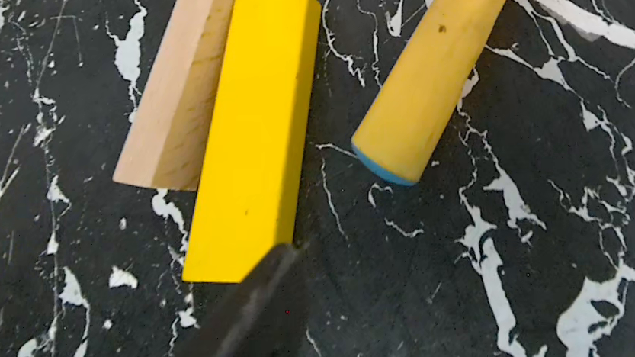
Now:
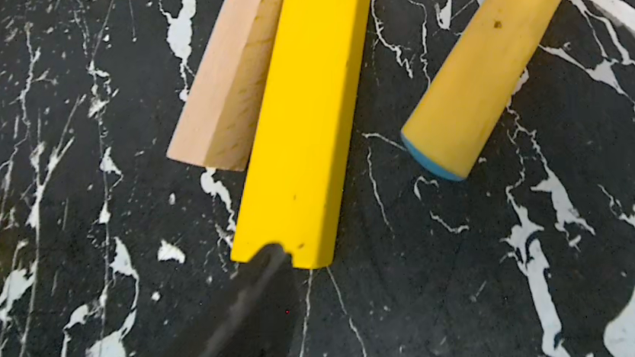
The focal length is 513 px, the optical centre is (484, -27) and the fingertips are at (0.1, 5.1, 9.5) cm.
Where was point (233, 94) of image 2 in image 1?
[181, 113]
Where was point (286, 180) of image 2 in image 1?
[238, 196]
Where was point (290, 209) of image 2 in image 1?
[242, 225]
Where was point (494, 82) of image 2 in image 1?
[441, 86]
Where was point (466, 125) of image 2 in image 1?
[416, 130]
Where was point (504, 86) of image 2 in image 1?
[451, 89]
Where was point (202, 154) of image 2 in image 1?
[150, 176]
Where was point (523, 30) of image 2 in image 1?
[467, 33]
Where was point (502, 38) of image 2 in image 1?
[447, 42]
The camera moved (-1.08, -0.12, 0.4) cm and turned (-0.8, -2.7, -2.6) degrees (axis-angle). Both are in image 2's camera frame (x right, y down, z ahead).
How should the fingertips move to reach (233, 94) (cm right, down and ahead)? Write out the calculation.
Same point in image 1: (181, 113)
Lens distortion: small
Corrected for the turn = (181, 113) rotated by (0.8, 2.7, 2.6) degrees = (208, 89)
Disparity in x = 208 − 233 = -25 px
Pixels from centre = 208 − 484 = -276 px
Depth = (focal length × move right − pixels from centre × move ahead) / disparity = (513 × (-1.08) − (-276) × 0.4) / (-25) = (-554.04 − (-110.4)) / (-25) = -443.64 / (-25) = 17.7 cm
Right of the camera ≈ -8.7 cm
Down from the camera ≈ 3.9 cm
From the fingertips = (right, down, depth) − fingertips = (-8.7, 3.9, 17.7) − (0.1, 5.1, 9.5) = (-8.8, -1.2, 8.2) cm
If I closed now, would that point be between the fingertips? no
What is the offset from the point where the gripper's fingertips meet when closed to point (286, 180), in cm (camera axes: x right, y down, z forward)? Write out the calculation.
Same point in image 1: (238, 196)
Lens distortion: small
Corrected for the turn = (238, 196) rotated by (0.8, 2.7, 2.6) degrees = (259, 172)
Disparity in x = 259 − 286 = -27 px
Pixels from centre = 259 − 484 = -225 px
Depth = (focal length × move right − pixels from centre × move ahead) / disparity = (513 × (-1.08) − (-225) × 0.4) / (-27) = (-554.04 − (-90)) / (-27) = -464.04 / (-27) = 17.2 cm
Right of the camera ≈ -6.6 cm
Down from the camera ≈ 6.5 cm
From the fingertips = (right, down, depth) − fingertips = (-6.6, 6.5, 17.2) − (0.1, 5.1, 9.5) = (-6.7, 1.4, 7.7) cm
If I closed now, would that point be between the fingertips? no
